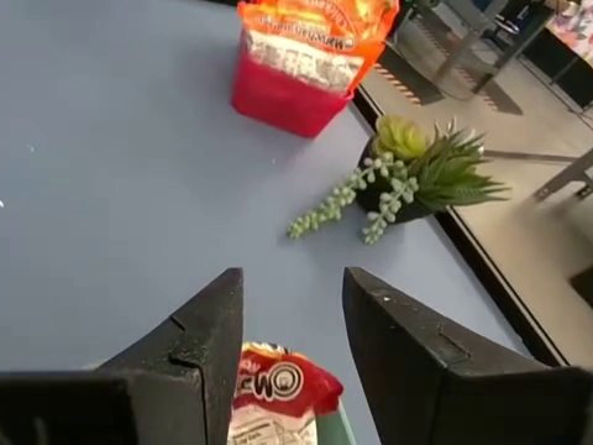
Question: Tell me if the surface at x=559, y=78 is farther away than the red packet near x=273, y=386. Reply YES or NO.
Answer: YES

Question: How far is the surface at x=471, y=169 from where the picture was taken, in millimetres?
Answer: 372 mm

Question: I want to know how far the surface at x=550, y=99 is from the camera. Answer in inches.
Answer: 168.0 in

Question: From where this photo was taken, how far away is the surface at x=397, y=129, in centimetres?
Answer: 41.1 cm

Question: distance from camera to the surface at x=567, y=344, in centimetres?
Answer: 191.1 cm

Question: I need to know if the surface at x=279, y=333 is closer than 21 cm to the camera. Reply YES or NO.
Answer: NO

